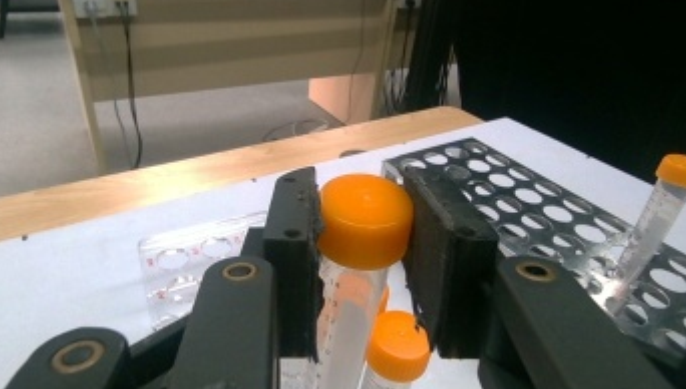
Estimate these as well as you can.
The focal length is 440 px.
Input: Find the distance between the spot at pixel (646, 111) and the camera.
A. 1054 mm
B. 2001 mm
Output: A. 1054 mm
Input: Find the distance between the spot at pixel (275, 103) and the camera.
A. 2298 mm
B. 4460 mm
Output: A. 2298 mm
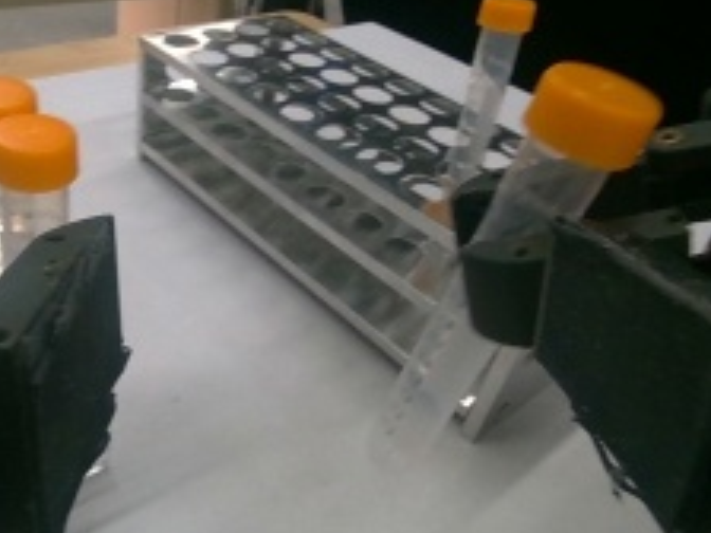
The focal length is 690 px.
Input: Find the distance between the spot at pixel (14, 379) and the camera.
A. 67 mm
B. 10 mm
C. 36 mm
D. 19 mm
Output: A. 67 mm
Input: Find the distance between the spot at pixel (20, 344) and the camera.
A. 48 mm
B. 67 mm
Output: B. 67 mm
